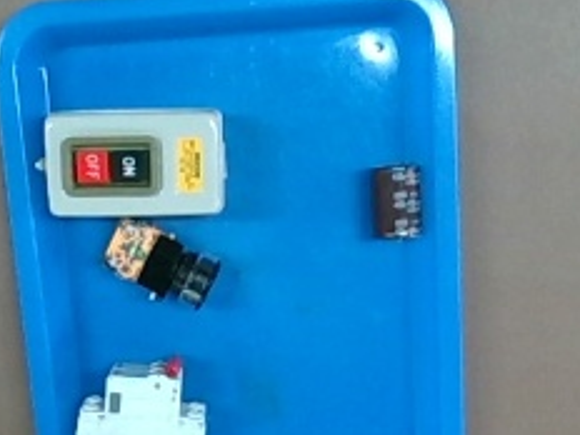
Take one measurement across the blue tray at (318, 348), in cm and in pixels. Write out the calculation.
Physical span ≈ 26.2 cm
Edge pixels: (19, 278), (457, 245)
Span in pixels = √((457 − 19)² + (278 − 245)²) = 439 px
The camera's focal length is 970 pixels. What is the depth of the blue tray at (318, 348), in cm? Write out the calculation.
Distance from the camera = focal length × physical span ÷ span in pixels = 970 × 26.2 ÷ 439 = 57.9 cm
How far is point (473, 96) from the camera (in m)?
0.581
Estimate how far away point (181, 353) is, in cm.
62.1
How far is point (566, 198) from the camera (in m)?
0.596
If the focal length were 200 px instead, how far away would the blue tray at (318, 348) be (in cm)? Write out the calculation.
Distance from the camera = focal length × physical span ÷ span in pixels = 200 × 26.2 ÷ 439 = 11.9 cm
